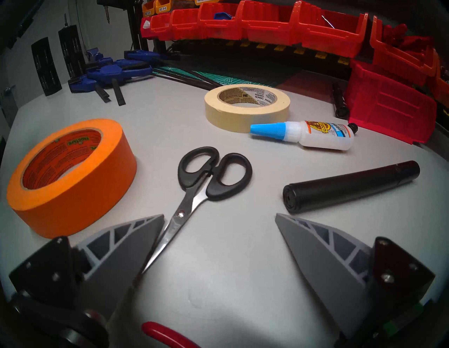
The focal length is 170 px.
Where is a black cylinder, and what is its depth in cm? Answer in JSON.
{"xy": [349, 186], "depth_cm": 11.8}
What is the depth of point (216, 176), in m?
0.142
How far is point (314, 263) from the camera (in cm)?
7.2
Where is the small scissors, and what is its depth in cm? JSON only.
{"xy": [206, 184], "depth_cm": 14.0}
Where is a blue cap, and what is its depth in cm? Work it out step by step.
Location: (269, 131)
Edges: (250, 131), (285, 131)
Span in pixels = 285 - 250 = 35 px
Actual span ≈ 3.7 cm
Depth = focal length × actual span / span in pixels = 170 × 3.7 / 35 = 18.0 cm
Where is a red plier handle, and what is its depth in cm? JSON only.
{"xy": [165, 335], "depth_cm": 6.4}
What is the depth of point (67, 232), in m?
0.106
